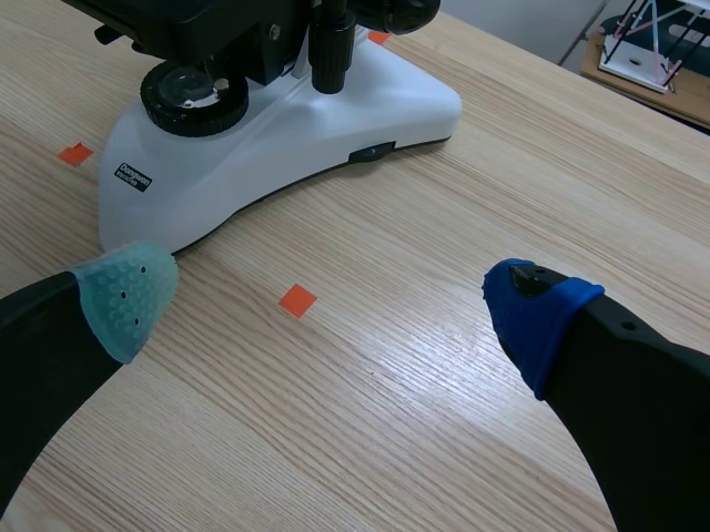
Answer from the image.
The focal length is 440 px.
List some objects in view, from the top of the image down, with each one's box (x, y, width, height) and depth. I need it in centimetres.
1. white microscope: [64, 0, 398, 252]; 27.6 cm
2. white metal frame: [599, 0, 111, 93]; 99.2 cm
3. orange tape square: [368, 31, 24, 14]; 44.7 cm
4. orange tape square: [58, 143, 35, 24]; 33.6 cm
5. orange tape square: [278, 284, 39, 34]; 30.1 cm

